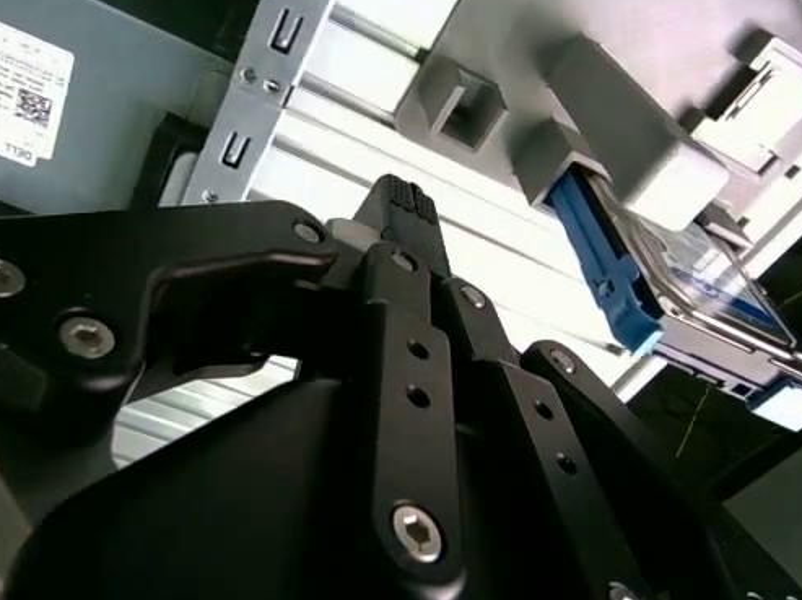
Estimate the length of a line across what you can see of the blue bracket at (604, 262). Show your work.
True span ≈ 1.9 cm
Endpoints: (584, 273), (625, 253)
Apparent span = sqrt((625 - 584)^2 + (273 - 253)^2) = 46 px
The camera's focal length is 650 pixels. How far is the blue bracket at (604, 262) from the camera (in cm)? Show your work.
Distance = focal length * true span / apparent span = 650 * 1.9 / 46 = 26.8 cm
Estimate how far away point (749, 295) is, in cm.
30.0
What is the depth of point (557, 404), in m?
0.100
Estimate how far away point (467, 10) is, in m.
0.325
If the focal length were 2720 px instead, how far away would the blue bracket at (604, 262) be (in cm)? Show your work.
Distance = focal length * true span / apparent span = 2720 * 1.9 / 46 = 112.3 cm
